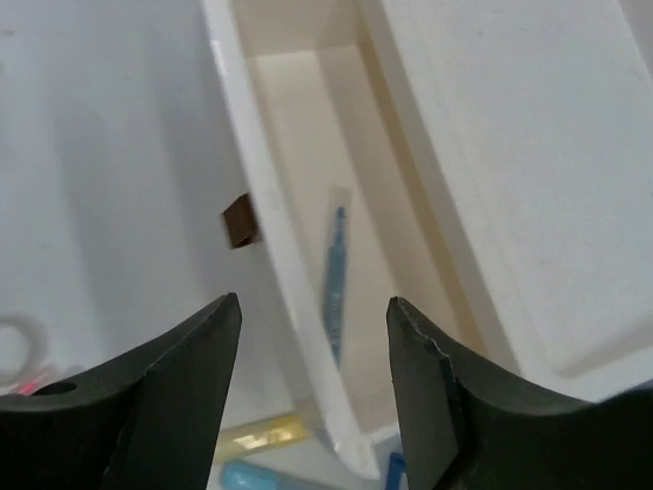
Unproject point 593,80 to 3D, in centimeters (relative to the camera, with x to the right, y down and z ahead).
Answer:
(15.8, -9.7, 27.0)

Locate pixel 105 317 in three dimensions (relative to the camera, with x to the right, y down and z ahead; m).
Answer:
(-0.189, 0.062, 0.393)

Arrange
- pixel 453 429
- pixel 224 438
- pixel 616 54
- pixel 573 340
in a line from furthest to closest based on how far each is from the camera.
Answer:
pixel 224 438, pixel 616 54, pixel 573 340, pixel 453 429

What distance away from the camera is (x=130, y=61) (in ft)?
1.475

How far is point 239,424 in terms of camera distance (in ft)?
1.316

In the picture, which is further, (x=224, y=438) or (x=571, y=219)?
(x=224, y=438)

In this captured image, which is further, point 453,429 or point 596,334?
point 596,334

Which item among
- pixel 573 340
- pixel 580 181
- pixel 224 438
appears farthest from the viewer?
pixel 224 438

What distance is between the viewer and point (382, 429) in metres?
0.212

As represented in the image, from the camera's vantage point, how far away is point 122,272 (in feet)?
1.327

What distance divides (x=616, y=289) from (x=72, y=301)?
399mm

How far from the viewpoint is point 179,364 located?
0.092m

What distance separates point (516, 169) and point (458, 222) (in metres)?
0.047

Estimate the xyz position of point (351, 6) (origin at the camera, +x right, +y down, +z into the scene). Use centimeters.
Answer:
(1.6, -14.7, 28.5)

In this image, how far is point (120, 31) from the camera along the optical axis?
454 mm

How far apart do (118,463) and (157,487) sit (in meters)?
0.019

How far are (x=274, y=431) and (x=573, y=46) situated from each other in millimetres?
364

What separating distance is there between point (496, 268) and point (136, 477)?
188mm

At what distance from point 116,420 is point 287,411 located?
1.220 ft

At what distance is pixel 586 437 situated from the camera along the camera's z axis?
0.041 meters

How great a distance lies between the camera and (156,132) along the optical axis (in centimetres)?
44.1

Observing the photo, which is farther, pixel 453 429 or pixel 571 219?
pixel 571 219

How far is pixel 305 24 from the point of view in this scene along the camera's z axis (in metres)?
0.291
